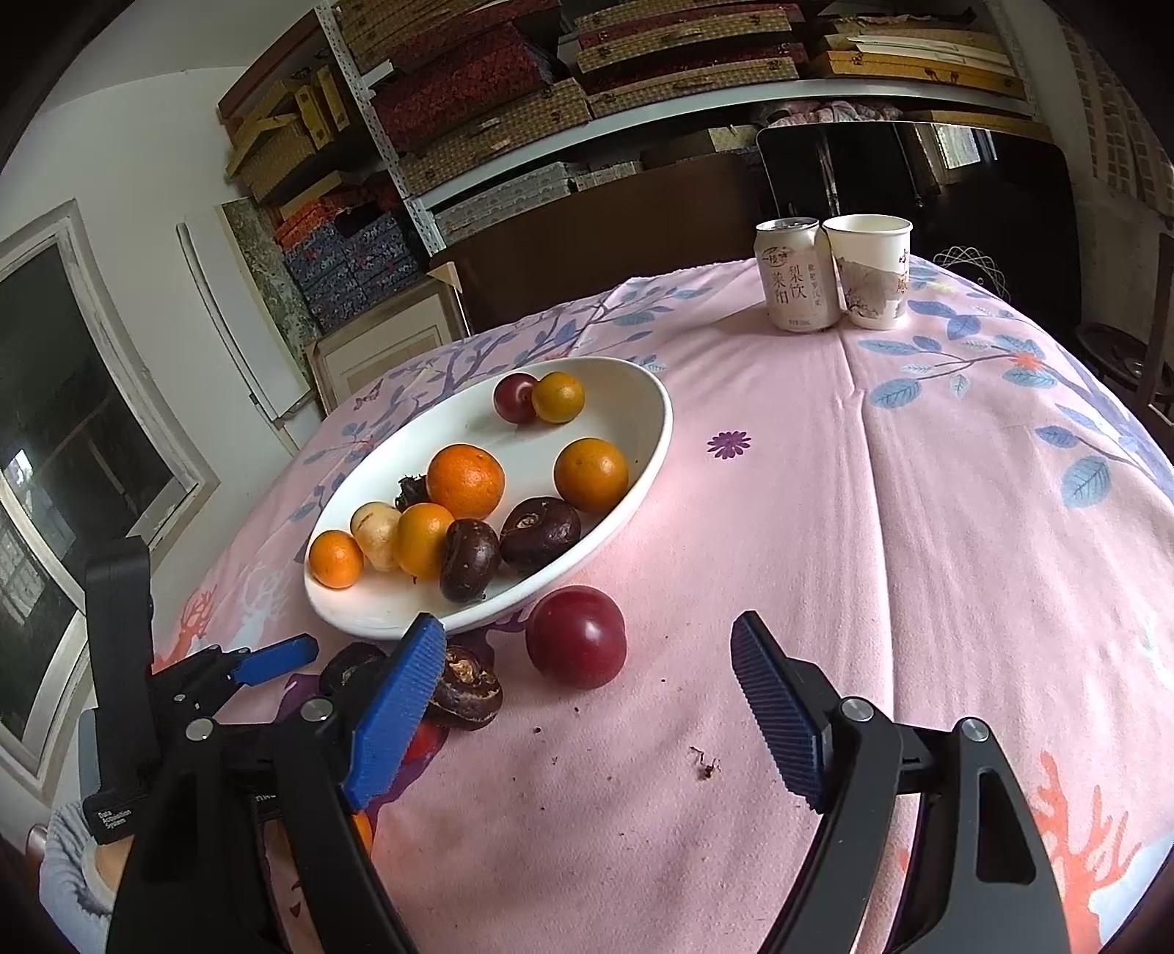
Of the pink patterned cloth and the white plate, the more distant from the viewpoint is the white plate.
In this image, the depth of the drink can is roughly 277 mm.
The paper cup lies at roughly 237 mm from the camera.
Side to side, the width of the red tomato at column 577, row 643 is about 37 mm.
